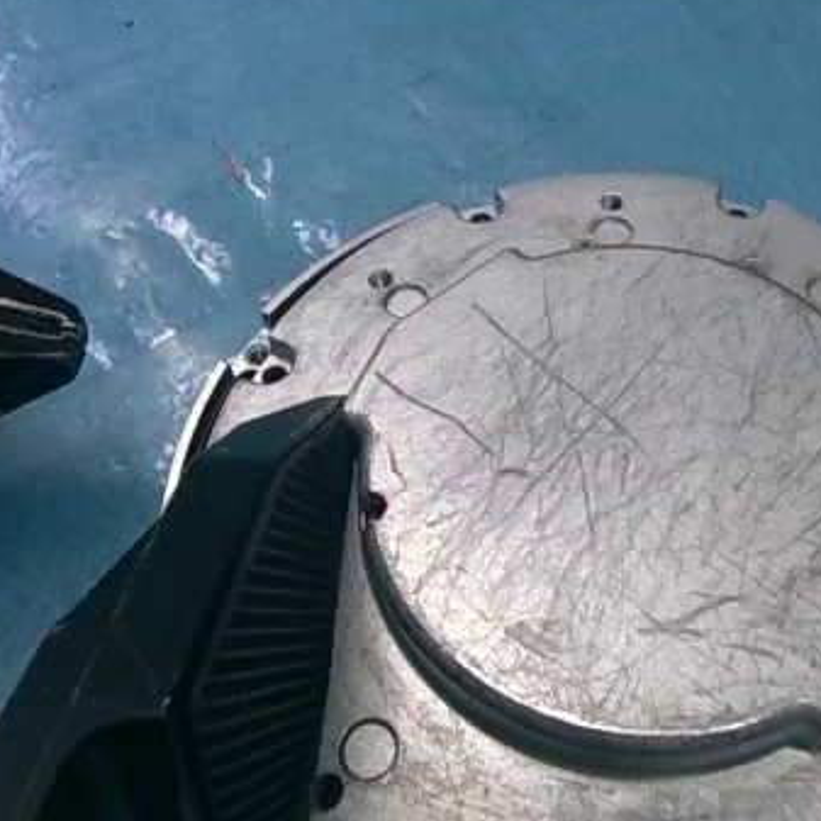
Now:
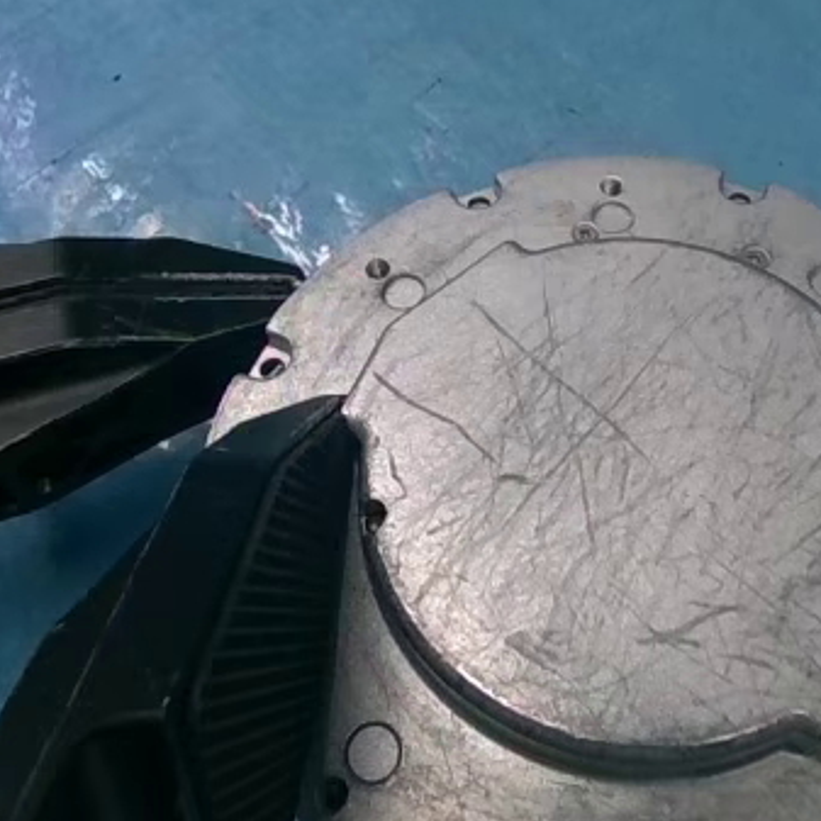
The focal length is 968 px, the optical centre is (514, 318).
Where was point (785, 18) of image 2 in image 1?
[763, 70]
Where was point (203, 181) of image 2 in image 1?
[191, 126]
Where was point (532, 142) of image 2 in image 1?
[508, 141]
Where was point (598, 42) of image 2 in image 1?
[585, 64]
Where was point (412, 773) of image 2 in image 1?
moved
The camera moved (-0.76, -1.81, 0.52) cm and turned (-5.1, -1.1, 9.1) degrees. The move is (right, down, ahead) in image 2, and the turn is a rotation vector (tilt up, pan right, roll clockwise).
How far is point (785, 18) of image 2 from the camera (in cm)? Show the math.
In image 1: (763, 70)
Lens distortion: small
Corrected for the turn = (763, 70) rotated by (5.1, 1.1, -9.1) degrees = (740, -65)
Disparity in y = -65 - 18 = -83 px
Pixels from centre = -65 - 318 = -383 px
Depth = (focal length · move down - pixels from centre · move ahead) / disparity = (968 · (-1.81) - (-383) · 0.52) / (-83) = (-1752.08 - (-199.16)) / (-83) = -1552.92 / (-83) = 18.7 cm
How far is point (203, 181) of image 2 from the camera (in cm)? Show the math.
In image 1: (191, 126)
Lens distortion: small
Corrected for the turn = (191, 126) rotated by (5.1, 1.1, -9.1) degrees = (172, 90)
Disparity in y = 90 - 181 = -91 px
Pixels from centre = 90 - 318 = -228 px
Depth = (focal length · move down - pixels from centre · move ahead) / disparity = (968 · (-1.81) - (-228) · 0.52) / (-91) = (-1752.08 - (-118.56)) / (-91) = -1633.52 / (-91) = 18.0 cm
